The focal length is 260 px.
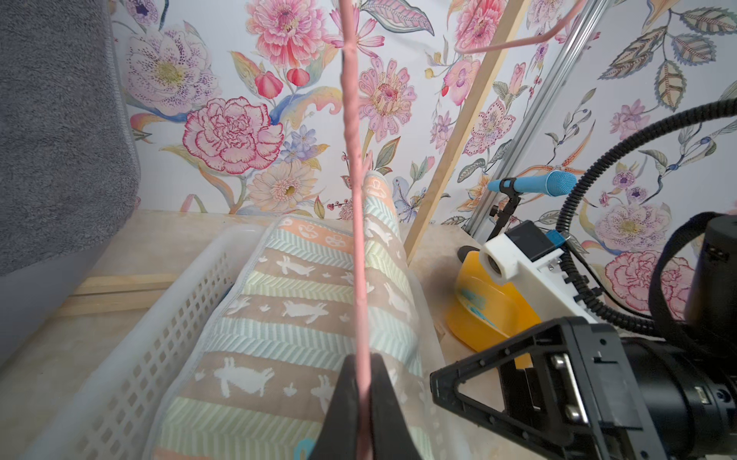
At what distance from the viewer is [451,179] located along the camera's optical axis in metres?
0.76

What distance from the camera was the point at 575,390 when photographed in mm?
125

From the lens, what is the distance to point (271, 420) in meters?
0.19

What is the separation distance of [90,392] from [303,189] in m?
0.44

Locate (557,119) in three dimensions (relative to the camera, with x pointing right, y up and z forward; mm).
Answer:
(535, 273, 718)

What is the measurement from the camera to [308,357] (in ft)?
0.74

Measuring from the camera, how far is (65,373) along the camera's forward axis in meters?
0.24

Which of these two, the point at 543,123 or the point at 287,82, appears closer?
the point at 287,82

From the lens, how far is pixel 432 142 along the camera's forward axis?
0.66m

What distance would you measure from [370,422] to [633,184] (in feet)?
2.66

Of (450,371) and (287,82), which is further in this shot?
(287,82)

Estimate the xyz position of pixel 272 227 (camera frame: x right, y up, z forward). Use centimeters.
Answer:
(-12.3, -0.3, 34.2)

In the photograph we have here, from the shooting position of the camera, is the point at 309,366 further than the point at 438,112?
No

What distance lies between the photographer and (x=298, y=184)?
0.56 meters

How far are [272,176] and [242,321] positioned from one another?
343mm

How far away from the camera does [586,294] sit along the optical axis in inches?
7.51

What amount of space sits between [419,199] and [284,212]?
0.38 m

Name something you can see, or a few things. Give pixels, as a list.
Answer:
- pink wire hanger (355,199)
